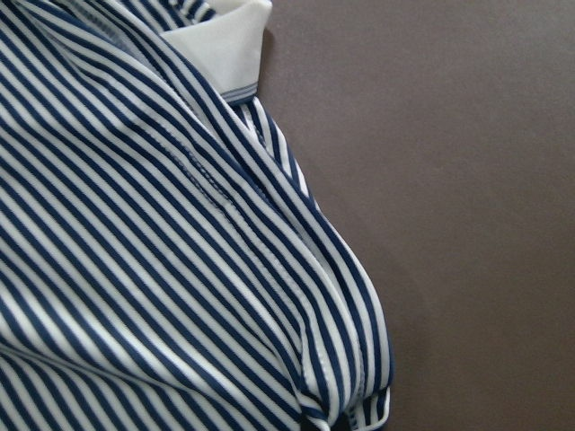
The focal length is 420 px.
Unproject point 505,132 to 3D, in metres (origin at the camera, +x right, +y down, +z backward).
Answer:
(0.095, -0.036, -0.183)

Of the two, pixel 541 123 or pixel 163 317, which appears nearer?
pixel 163 317

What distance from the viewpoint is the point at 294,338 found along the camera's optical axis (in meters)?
0.153

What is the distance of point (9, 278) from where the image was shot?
157 millimetres

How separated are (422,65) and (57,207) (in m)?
0.168

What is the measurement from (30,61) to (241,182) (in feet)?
0.349

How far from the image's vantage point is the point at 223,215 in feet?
0.539

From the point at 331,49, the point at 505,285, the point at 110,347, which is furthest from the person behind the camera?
the point at 331,49

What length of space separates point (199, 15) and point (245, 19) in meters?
0.023

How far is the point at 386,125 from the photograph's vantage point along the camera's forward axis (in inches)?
7.25

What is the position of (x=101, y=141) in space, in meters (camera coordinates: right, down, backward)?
(-0.076, -0.030, -0.169)

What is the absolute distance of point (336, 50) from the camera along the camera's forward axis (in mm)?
192

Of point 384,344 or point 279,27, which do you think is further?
point 279,27

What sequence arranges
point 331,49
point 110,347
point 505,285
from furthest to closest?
1. point 331,49
2. point 505,285
3. point 110,347

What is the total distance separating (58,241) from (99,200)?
0.070 feet

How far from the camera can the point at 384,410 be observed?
0.495 ft

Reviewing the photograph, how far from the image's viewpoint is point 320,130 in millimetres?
184

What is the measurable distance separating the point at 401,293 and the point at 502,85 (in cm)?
10.5

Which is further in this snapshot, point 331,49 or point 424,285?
point 331,49

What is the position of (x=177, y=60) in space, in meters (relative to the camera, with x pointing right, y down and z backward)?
(-0.046, -0.063, -0.171)

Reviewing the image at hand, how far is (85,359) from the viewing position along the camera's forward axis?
147 mm

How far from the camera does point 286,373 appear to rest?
150 mm

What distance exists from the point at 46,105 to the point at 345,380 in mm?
159
